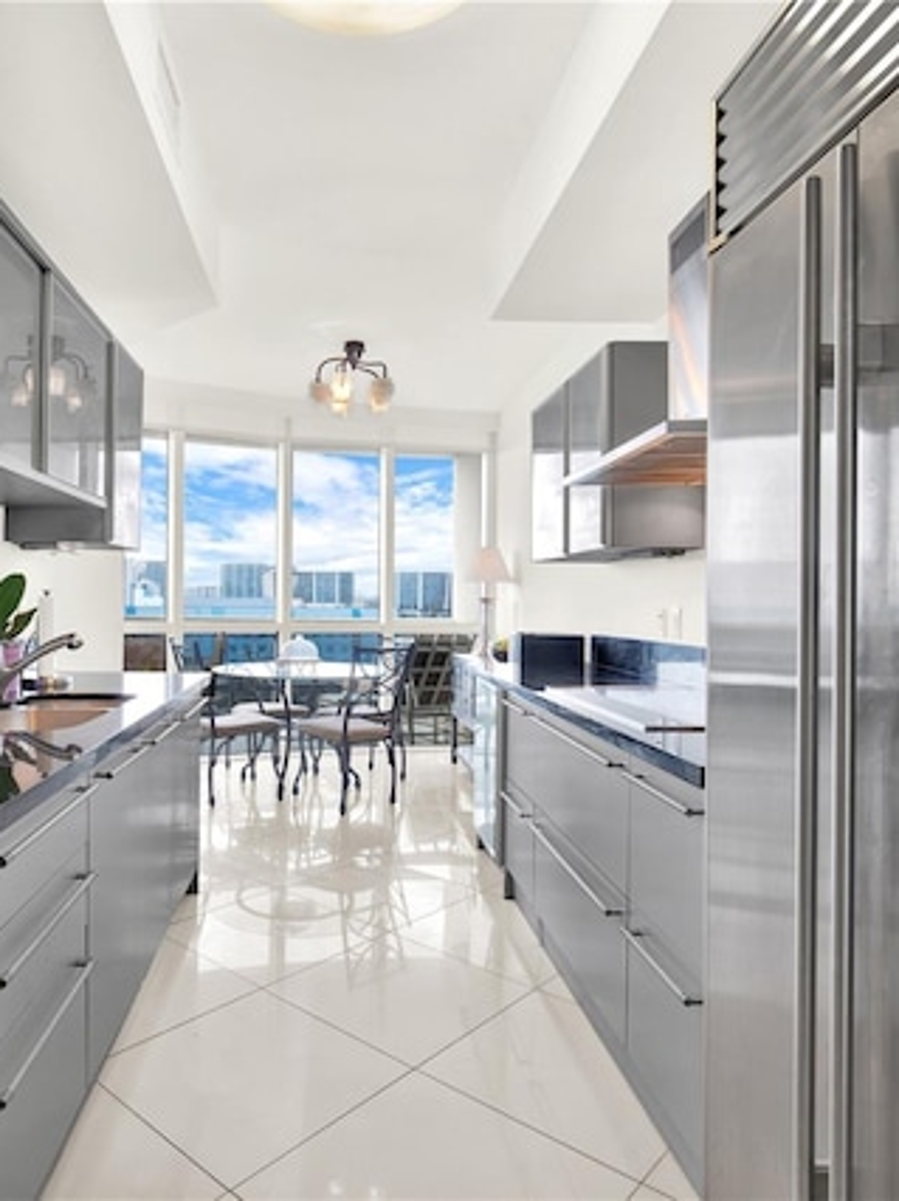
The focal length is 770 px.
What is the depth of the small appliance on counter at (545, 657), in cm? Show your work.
Edge pixels: (512, 661), (586, 661)
Real span ≈ 30.9 cm
Apparent span = 586 − 512 = 74 px
Depth = focal length × real span ÷ apparent span = 770 × 30.9 ÷ 74 = 321.5 cm
